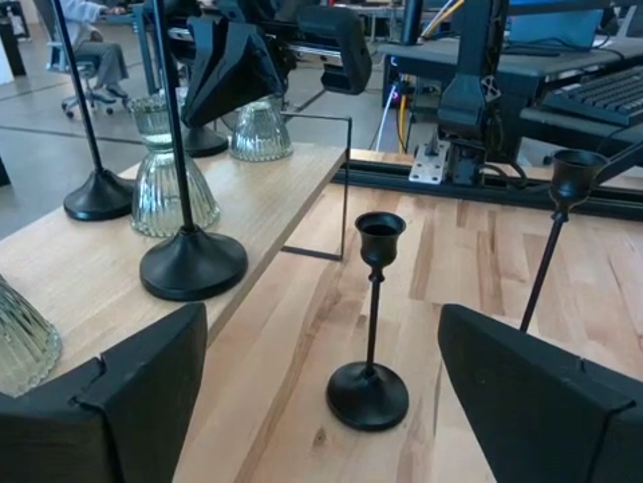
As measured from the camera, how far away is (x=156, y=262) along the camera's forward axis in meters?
0.252

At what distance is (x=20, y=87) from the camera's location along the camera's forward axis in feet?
15.719

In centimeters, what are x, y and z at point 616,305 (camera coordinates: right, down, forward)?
(31.4, 6.8, 48.7)

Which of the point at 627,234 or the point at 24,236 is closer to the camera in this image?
the point at 24,236

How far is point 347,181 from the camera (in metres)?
0.732

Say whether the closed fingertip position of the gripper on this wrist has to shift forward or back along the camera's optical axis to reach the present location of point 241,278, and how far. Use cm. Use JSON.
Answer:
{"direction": "forward", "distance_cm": 15.4}

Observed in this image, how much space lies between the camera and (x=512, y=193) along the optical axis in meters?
0.687

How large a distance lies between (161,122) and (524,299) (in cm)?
41.2

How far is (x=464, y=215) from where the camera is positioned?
65.7 centimetres

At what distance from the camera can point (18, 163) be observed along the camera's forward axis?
119.48 inches

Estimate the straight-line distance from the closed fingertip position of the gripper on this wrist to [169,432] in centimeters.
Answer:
4.5

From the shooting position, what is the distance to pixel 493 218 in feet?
2.132

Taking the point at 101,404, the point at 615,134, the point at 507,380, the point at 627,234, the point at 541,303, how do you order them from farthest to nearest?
1. the point at 615,134
2. the point at 627,234
3. the point at 541,303
4. the point at 507,380
5. the point at 101,404

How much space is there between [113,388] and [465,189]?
0.696 m

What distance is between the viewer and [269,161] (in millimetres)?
438

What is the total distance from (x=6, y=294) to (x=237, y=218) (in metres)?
0.171

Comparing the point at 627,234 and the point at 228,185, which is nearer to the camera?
the point at 228,185

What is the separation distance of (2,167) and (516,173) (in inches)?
124.28

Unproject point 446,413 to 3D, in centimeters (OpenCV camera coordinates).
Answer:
(10.0, 13.9, 35.7)

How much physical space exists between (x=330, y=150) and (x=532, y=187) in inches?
15.60

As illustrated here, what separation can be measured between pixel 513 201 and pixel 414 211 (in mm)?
155

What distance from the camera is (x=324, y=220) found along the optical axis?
2.070 ft

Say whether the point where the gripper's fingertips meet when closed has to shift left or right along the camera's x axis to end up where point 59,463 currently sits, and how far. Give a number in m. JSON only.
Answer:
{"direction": "left", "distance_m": 0.030}

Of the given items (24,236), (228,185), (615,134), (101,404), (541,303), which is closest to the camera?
(101,404)

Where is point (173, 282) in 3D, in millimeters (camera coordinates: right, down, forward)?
(-85, 23, 242)

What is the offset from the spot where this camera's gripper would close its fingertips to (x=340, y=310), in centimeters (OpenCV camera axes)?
(1.9, 5.3, 35.3)
